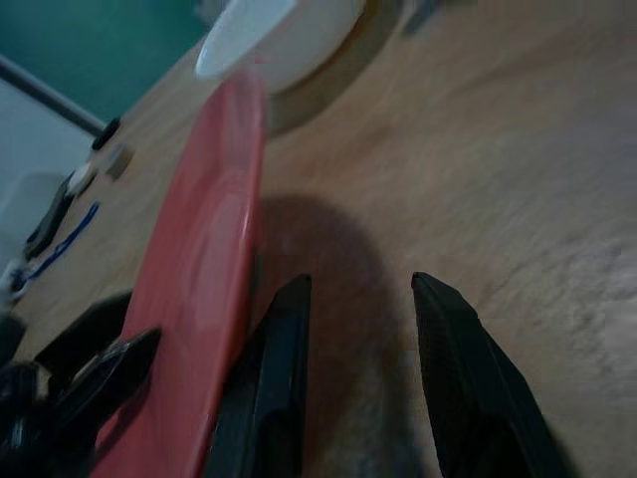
Comparing pixel (527, 293) with pixel (278, 392), the nearer to the camera is pixel (278, 392).
Pixel (550, 334) lies at roughly 106mm from the camera.
From the look of it, pixel (528, 206) is 128mm from the camera.
Relative to the camera, pixel (155, 301) sits at a depth of 227mm.
